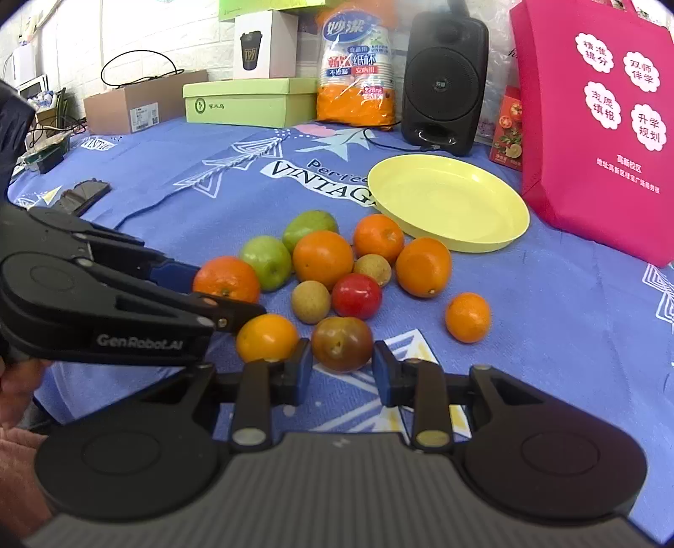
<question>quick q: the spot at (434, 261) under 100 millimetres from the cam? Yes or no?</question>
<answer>No</answer>
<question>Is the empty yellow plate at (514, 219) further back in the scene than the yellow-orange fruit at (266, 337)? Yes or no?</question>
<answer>Yes</answer>
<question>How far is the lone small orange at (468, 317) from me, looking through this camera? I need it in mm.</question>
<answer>182 millimetres</answer>
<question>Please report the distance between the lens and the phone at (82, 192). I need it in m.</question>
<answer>0.332 metres</answer>
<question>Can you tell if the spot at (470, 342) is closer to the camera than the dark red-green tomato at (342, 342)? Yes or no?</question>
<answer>No</answer>
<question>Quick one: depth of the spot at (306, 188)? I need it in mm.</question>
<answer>347 millimetres</answer>
